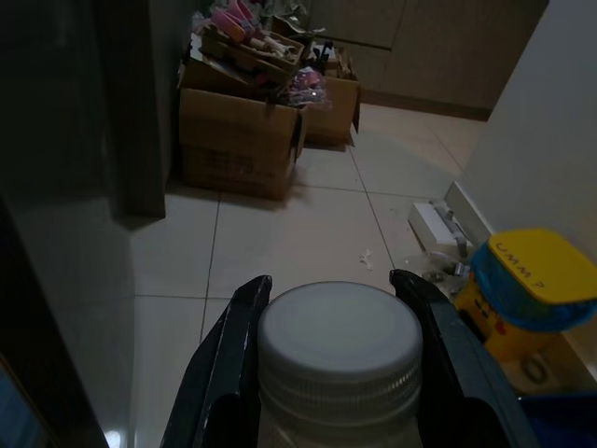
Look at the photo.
Prompt: Quick check: width of the white screw cap @ (338, 341)?
Response: 31 mm.

Prompt: From this vantage point, how far off is the white screw cap @ (338, 341)?
Response: 74 mm.

